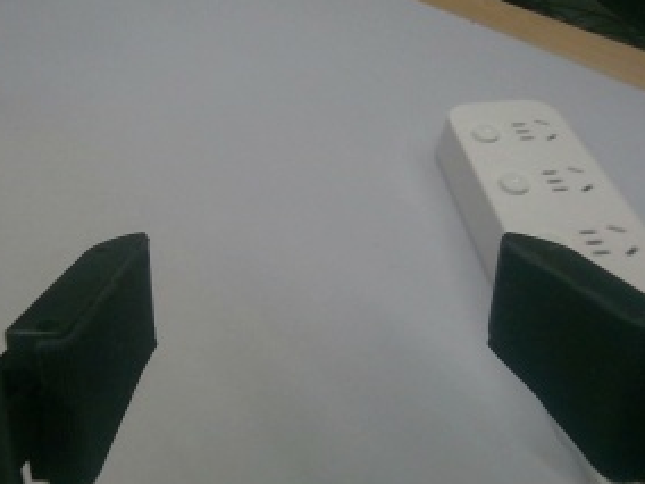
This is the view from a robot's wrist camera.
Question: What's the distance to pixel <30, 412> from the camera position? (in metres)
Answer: 0.062 m

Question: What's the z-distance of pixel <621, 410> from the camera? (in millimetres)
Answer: 75 mm

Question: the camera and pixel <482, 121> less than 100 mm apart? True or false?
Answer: False

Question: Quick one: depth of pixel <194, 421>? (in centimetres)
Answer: 20.6 cm

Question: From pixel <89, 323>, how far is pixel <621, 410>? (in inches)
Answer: 3.0 in

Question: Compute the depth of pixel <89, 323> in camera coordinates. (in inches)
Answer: 2.6 in

